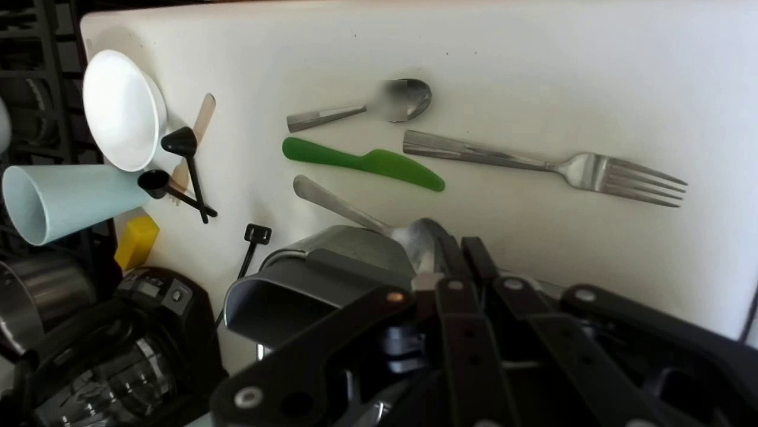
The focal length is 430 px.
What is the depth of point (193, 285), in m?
0.568
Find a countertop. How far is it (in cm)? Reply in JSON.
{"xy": [532, 77], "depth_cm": 31.2}
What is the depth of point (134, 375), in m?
0.513
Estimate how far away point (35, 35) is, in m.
0.561
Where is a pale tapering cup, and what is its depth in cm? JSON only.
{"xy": [89, 198], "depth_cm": 49.4}
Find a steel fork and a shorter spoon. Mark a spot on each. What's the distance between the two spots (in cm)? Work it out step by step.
Steel fork: at (485, 158), depth: about 33.9 cm
Shorter spoon: at (325, 116), depth: about 40.5 cm
Offset in the image plane: about 14.2 cm
Depth offset = 40.5 - 33.9 = 6.6 cm
Total distance = sqrt(offset in the image plane^2 + depth offset^2) = sqrt(14.2^2 + 6.6^2) = 15.7 cm
